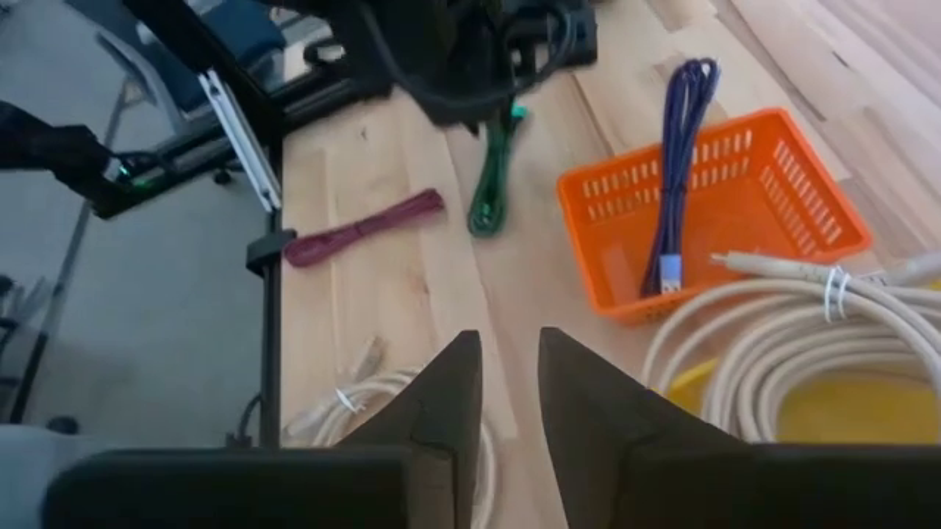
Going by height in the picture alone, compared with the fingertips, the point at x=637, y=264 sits higher.
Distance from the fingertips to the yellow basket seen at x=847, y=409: 0.265 m.
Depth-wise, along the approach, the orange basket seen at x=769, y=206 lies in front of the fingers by 0.232 m.
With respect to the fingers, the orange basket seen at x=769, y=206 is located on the right.
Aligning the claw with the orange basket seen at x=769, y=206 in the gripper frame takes 0.202 m right and 0.021 m down.
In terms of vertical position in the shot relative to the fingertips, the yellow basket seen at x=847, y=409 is further down.
